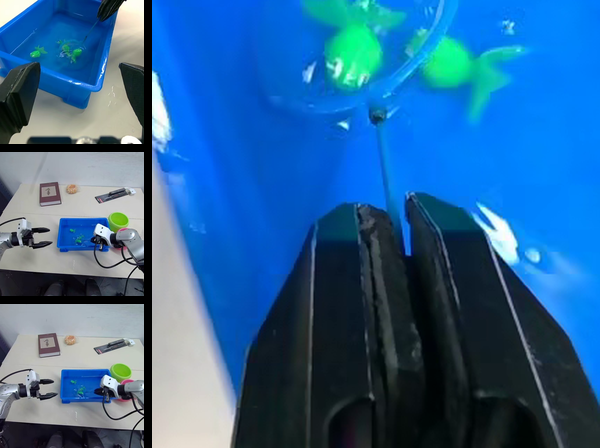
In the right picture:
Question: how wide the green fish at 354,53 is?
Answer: Approximately 0.8 inches

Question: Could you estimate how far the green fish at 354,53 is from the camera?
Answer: Approximately 6.7 inches

